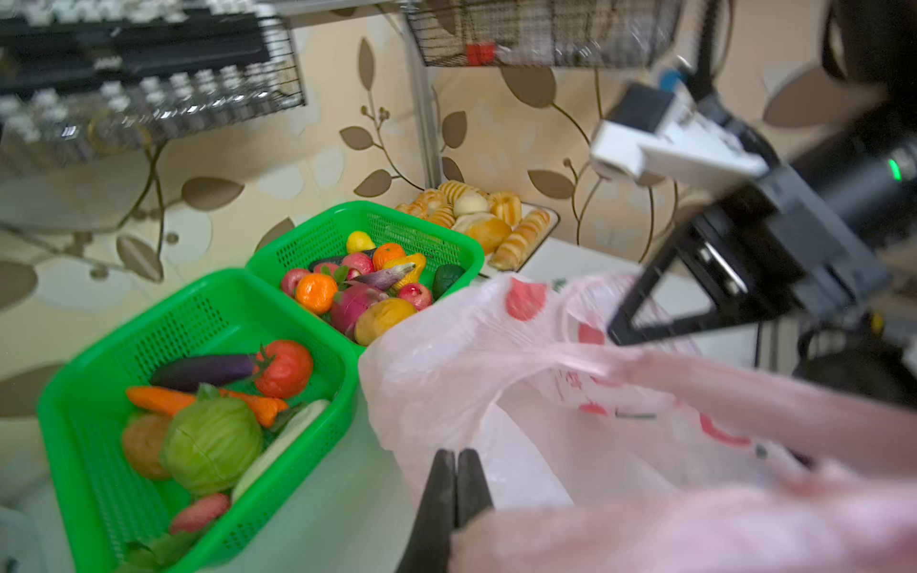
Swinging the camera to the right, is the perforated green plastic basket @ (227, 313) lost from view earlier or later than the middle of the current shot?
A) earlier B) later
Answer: A)
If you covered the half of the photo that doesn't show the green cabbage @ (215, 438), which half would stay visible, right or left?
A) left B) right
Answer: A)
